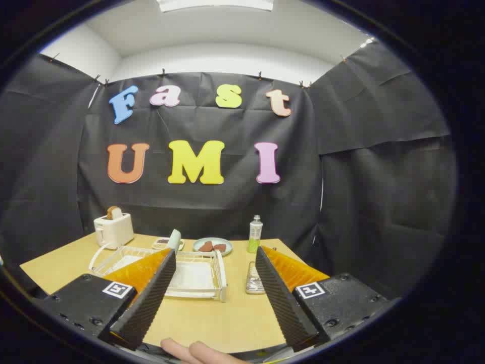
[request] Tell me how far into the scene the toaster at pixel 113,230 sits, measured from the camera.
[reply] 0.523 m, roughly.
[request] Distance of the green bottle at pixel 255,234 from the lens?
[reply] About 0.728 m.
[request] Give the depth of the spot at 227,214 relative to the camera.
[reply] Looks like 1.009 m.
